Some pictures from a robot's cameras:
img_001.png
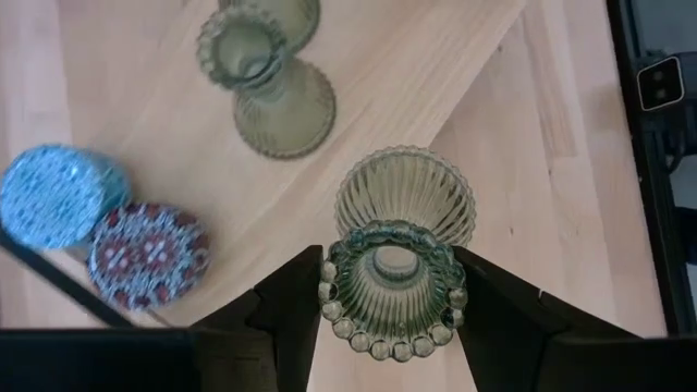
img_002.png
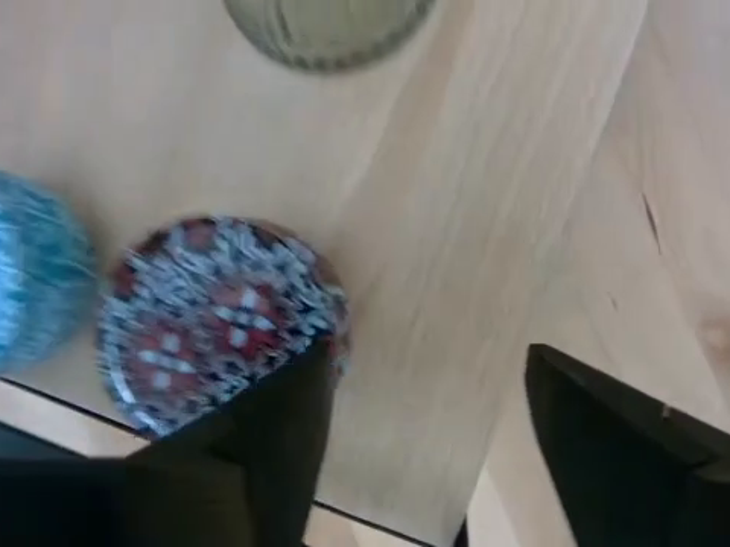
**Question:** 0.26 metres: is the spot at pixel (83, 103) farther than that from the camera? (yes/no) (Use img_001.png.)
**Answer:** yes

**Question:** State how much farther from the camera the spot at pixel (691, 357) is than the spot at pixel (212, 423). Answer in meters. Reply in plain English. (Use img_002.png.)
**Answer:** Depth-wise, the spot at pixel (691, 357) exceeds the spot at pixel (212, 423) by 0.206 metres.

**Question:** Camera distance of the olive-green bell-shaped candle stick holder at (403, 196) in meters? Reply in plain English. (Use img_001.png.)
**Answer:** The camera's distance to the olive-green bell-shaped candle stick holder at (403, 196) comes out to 0.103 metres.

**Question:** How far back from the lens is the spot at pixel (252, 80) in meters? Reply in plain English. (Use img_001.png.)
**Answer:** Along the camera's viewing axis, the spot at pixel (252, 80) is 0.163 metres out.

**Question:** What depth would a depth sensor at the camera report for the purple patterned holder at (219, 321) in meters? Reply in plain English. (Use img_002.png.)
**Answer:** The estimated depth of the purple patterned holder at (219, 321) from the camera is 0.118 metres.

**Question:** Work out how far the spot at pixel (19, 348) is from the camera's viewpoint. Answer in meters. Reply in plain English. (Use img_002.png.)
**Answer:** The z-distance from the camera to the spot at pixel (19, 348) is 0.139 metres.

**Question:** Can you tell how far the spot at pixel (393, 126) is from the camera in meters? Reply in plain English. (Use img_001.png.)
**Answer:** In camera coordinates, the spot at pixel (393, 126) has a depth of 0.240 metres.

